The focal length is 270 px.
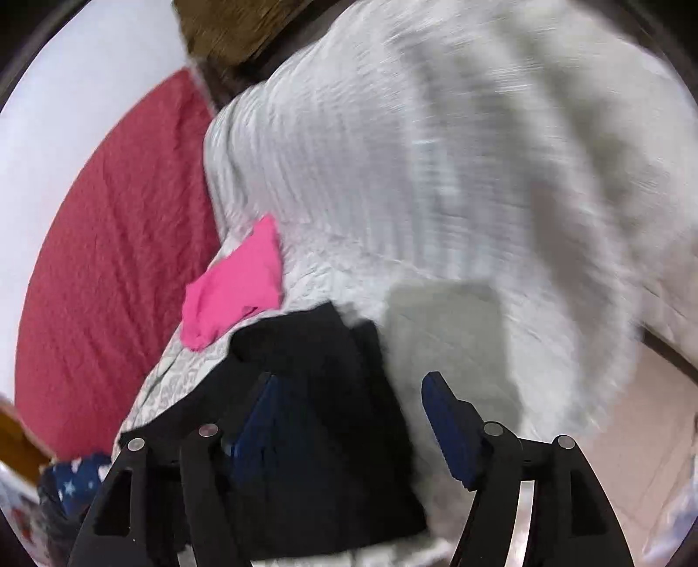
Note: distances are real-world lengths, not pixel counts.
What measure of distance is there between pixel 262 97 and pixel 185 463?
1.302ft

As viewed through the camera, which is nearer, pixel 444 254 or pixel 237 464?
pixel 237 464

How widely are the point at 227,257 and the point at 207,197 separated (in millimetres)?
144

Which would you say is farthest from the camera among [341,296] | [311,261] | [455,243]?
[311,261]

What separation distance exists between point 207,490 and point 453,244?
0.661 feet

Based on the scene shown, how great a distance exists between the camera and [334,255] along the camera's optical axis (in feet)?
1.08

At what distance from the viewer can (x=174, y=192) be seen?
1.457 feet

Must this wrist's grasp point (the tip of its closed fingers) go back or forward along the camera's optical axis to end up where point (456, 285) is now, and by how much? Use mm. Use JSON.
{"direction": "forward", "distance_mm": 73}

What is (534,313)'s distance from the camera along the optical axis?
6.23 inches

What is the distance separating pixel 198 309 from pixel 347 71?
1.611 feet

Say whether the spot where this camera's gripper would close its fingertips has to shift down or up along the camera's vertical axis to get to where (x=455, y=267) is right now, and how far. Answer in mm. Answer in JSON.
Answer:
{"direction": "up", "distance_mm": 65}

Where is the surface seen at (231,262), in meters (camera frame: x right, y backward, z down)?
(-0.232, -0.486, -0.080)

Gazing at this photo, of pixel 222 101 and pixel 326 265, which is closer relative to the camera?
pixel 326 265

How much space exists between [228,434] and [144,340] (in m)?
0.64

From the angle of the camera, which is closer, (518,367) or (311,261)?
(518,367)

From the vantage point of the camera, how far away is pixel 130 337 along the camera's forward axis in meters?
0.48

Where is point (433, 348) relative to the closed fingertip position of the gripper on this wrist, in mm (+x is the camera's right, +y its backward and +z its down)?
(61, -68, -3)

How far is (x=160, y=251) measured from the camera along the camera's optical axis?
18.47 inches

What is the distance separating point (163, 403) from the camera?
440mm

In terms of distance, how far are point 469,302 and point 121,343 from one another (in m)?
0.71

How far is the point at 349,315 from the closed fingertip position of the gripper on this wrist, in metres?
0.15

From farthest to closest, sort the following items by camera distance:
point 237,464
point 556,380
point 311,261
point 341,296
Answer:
point 311,261, point 341,296, point 556,380, point 237,464

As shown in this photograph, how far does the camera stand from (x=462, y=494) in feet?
0.45

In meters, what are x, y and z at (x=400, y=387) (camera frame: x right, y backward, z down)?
(0.037, -0.197, 0.064)

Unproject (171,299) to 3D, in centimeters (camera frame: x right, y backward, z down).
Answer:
(-40.7, -51.4, -0.9)

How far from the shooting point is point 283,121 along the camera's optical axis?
23.3cm

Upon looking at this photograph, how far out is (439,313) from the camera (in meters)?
0.21
